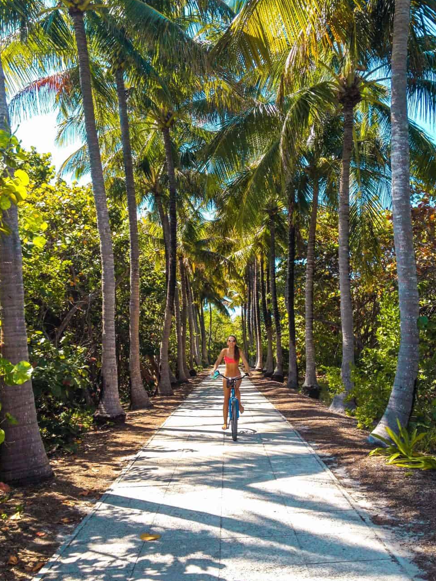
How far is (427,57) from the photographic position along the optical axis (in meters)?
10.6

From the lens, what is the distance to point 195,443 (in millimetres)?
8749

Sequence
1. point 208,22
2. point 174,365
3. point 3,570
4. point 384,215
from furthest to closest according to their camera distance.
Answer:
point 174,365 → point 384,215 → point 208,22 → point 3,570

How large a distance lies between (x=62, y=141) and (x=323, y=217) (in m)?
10.9

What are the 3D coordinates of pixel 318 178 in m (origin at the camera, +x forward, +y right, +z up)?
(16.49, 3.22, 3.58)

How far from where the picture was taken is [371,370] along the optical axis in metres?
11.0

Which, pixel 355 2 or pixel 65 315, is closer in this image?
pixel 355 2

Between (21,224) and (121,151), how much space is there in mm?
13537

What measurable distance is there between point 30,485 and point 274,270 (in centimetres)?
1853

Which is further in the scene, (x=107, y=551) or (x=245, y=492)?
(x=245, y=492)

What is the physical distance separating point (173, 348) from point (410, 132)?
22.0 metres

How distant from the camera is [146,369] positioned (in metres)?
23.7

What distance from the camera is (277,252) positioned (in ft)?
90.0

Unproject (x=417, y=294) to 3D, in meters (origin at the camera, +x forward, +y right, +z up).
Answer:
(7.44, 2.87, -0.06)

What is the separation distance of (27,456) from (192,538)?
110 inches

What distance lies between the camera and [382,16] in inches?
370

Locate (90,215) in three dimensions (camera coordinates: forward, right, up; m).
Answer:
(13.48, -3.33, 1.95)

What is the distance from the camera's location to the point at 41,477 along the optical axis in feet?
21.0

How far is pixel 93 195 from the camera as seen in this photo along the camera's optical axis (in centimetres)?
1193

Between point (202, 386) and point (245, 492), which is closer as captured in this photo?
point (245, 492)

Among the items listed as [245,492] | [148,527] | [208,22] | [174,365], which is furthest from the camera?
[174,365]

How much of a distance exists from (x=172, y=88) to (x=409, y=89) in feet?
20.2

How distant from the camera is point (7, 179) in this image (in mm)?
4001
